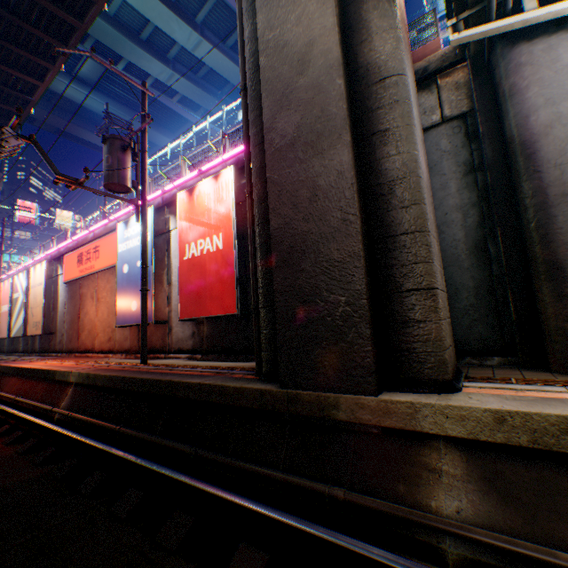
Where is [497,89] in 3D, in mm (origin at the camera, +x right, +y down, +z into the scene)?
(3679, -3357, 4895)

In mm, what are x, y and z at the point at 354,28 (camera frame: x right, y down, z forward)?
(1139, -4120, 4586)

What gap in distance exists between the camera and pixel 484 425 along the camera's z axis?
9.58 ft

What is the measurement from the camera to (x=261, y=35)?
524cm

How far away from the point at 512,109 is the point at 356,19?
9.57ft

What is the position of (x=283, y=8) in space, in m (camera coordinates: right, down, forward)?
(-0.01, -4.83, 4.98)

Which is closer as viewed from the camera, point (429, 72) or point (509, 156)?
point (509, 156)

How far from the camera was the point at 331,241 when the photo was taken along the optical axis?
13.5 ft

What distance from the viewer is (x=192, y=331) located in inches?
392

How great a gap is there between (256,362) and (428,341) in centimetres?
321

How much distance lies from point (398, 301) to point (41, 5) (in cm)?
1951

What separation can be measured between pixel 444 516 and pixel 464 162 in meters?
5.81

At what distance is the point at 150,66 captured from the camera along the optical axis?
30344 mm

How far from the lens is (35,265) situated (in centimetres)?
1816

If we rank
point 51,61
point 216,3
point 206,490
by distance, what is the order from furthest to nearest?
point 216,3 → point 51,61 → point 206,490

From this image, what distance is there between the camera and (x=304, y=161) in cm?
448

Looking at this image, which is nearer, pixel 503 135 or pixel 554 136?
pixel 554 136

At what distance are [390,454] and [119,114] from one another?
48.9m

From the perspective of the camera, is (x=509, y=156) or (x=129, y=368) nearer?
(x=509, y=156)

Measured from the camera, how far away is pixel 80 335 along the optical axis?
15.1 metres

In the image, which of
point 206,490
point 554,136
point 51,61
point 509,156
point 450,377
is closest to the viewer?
point 206,490

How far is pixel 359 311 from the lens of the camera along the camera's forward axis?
3.80 meters

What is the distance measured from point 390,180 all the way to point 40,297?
826 inches
